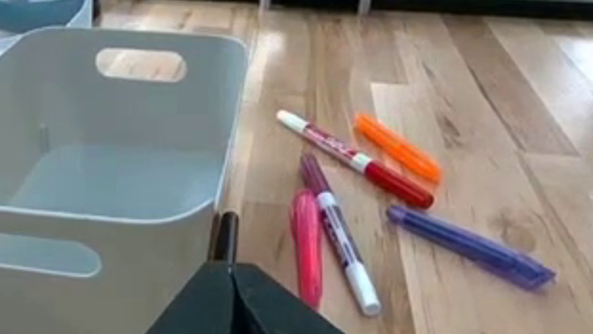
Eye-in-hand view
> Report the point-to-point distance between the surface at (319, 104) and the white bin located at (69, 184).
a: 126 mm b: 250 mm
b
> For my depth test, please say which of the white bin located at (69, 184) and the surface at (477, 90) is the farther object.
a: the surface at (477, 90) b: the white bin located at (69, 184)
a
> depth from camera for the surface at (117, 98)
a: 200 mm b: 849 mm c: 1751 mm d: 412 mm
d
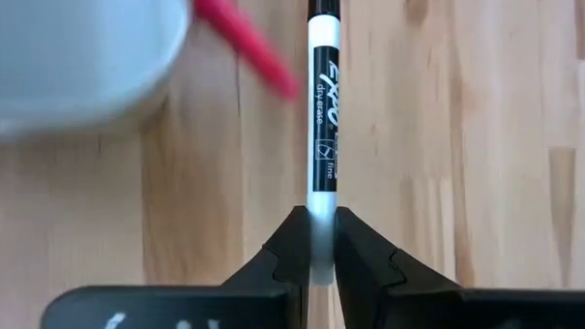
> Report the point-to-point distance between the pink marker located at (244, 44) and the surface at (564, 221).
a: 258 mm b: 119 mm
a
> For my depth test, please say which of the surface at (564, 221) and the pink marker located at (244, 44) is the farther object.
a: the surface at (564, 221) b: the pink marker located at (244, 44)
a
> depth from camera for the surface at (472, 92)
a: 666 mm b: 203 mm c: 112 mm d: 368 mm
b
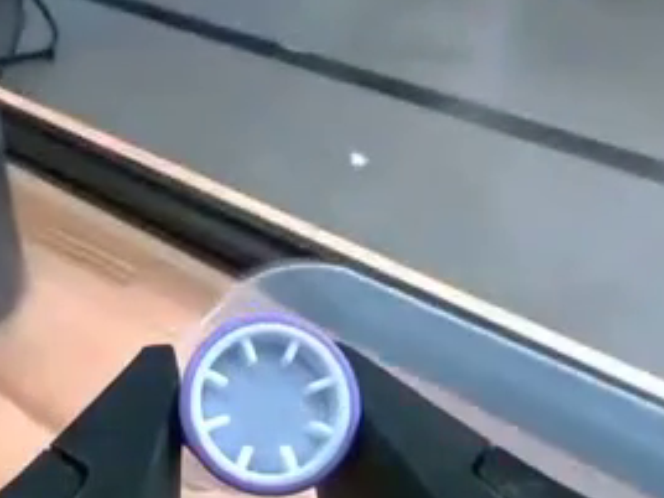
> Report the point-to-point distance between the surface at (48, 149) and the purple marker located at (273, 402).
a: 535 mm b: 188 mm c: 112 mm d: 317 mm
d
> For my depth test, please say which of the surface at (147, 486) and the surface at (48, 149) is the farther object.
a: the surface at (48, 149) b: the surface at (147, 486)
a
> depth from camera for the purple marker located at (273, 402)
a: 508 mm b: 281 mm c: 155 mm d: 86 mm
d
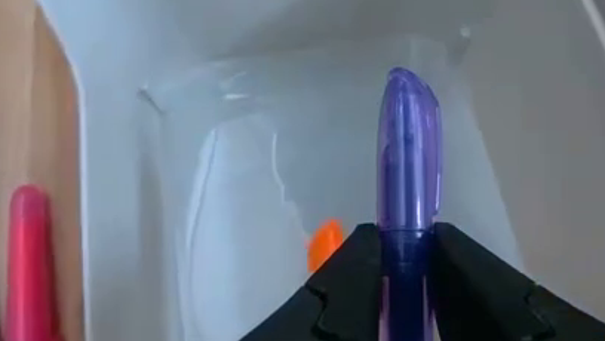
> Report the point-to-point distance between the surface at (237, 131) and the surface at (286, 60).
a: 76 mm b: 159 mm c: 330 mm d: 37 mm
d
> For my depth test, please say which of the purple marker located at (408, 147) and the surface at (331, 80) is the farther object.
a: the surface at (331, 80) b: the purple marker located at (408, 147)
a
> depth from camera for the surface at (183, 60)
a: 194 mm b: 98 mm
a
